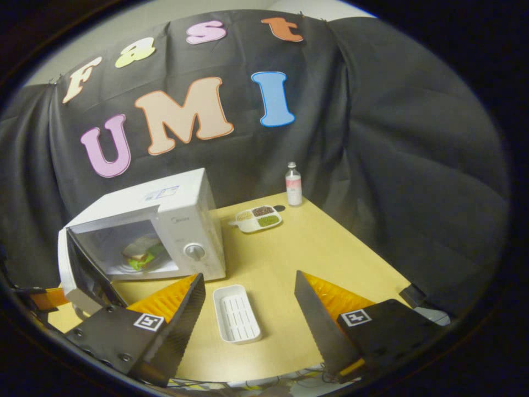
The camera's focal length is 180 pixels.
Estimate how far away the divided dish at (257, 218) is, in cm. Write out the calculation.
True span ~ 17.3 cm
Opposite edges: (232, 225), (278, 214)
Span in the image = sqrt((278 - 232)**2 + (225 - 214)**2) = 47 px
Distance = focal length * true span / span in the image = 180 * 17.3 / 47 = 66.3 cm
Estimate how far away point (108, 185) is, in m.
0.592
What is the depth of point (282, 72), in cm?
52.8
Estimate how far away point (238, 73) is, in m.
0.511
